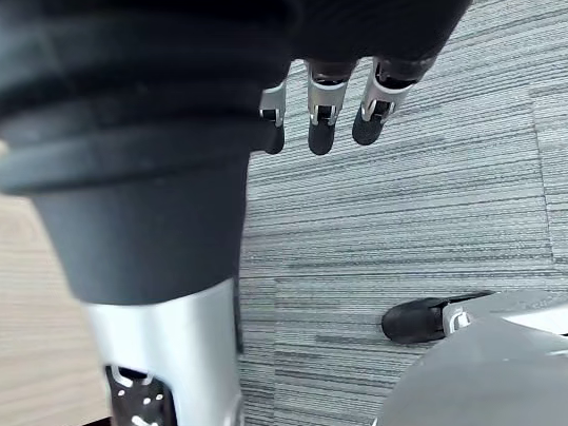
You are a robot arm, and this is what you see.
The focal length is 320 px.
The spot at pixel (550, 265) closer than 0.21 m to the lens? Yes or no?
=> No
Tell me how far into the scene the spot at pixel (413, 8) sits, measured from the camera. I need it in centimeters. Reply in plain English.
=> Along the camera's viewing axis, the spot at pixel (413, 8) is 6.5 cm out.
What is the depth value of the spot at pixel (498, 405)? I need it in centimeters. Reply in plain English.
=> The spot at pixel (498, 405) has a depth from the camera of 12.3 cm.
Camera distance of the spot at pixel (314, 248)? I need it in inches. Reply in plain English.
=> The z-distance from the camera to the spot at pixel (314, 248) is 24.7 in.
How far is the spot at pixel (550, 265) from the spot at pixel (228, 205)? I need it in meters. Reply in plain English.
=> Measured point to point, the spot at pixel (550, 265) and the spot at pixel (228, 205) are 0.567 m apart.
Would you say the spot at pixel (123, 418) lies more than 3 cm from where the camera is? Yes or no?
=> Yes
